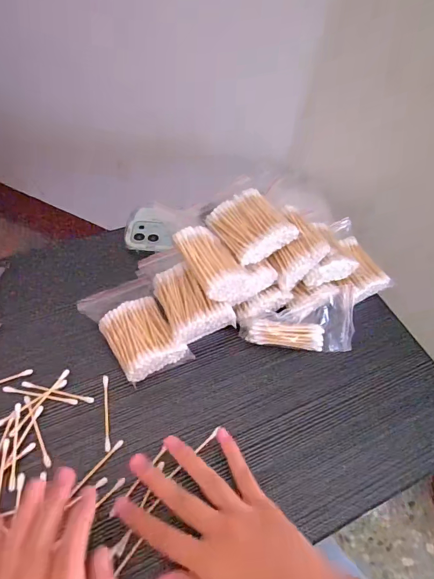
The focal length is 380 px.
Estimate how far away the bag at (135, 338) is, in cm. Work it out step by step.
Edges: (110, 289), (160, 371)
Actual span ≈ 9.8 cm
Span in pixels = √((160 − 110)² + (371 − 289)²) = 96 px
Distance = focal length × actual span / span in pixels = 380 × 9.8 / 96 = 38.8 cm
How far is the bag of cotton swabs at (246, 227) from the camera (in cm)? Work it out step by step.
Edges: (226, 200), (273, 253)
Actual span ≈ 7.1 cm
Span in pixels = √((273 − 226)² + (253 − 200)²) = 71 px
Distance = focal length × actual span / span in pixels = 380 × 7.1 / 71 = 38.0 cm
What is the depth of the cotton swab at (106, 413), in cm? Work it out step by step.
Edges: (105, 375), (107, 452)
Actual span ≈ 7.1 cm
Span in pixels = √((107 − 105)² + (452 − 375)²) = 77 px
Distance = focal length × actual span / span in pixels = 380 × 7.1 / 77 = 35.0 cm
